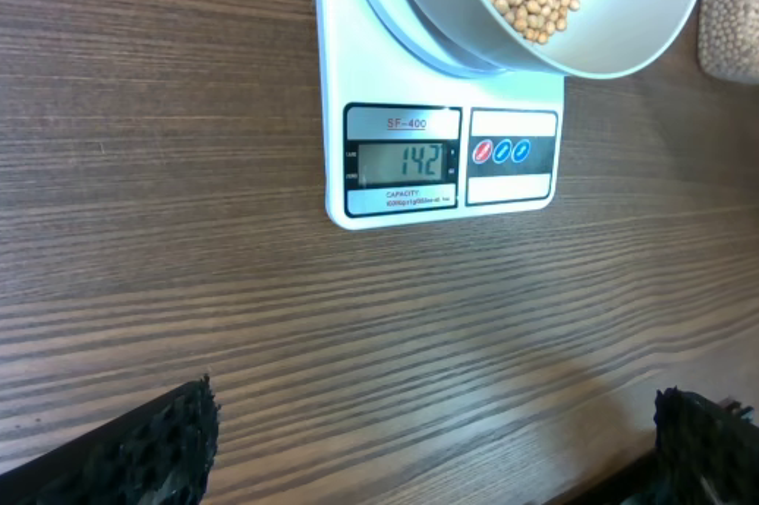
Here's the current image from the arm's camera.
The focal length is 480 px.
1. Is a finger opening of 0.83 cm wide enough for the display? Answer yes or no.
No
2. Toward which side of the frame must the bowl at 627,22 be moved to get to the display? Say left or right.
left
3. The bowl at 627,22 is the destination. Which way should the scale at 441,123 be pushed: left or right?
right
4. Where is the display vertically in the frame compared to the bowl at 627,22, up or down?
down
